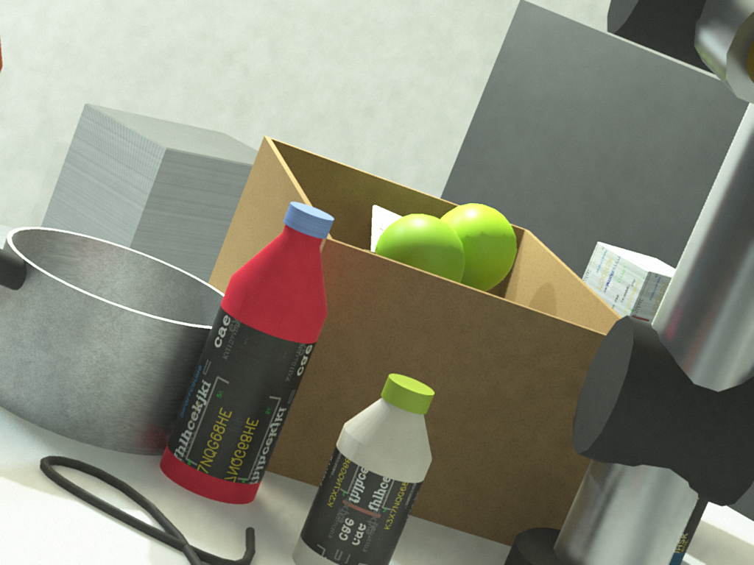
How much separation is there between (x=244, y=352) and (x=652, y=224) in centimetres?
70.3

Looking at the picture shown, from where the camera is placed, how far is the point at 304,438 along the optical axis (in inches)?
49.25

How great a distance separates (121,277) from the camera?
1307mm

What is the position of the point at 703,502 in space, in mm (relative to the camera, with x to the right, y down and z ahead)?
(253, 171, 1391)

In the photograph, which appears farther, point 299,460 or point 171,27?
point 171,27

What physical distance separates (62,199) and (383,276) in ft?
9.591

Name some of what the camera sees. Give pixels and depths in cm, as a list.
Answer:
- bottle (252, 365): 113.6 cm

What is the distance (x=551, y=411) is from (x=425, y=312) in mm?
121

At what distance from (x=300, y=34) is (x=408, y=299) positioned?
3.631 metres

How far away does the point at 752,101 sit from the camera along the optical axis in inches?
39.73

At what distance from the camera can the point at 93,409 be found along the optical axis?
1159 millimetres

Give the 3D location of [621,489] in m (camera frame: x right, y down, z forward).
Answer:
(0.159, 0.135, 1.167)

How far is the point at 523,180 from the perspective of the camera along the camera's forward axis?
1.831m

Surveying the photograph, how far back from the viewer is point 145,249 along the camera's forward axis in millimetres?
3953

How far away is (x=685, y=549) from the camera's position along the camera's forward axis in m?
1.405

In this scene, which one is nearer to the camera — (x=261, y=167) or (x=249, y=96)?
(x=261, y=167)

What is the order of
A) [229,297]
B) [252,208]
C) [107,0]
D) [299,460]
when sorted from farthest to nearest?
[107,0] → [252,208] → [299,460] → [229,297]

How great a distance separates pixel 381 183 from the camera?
1.601 meters
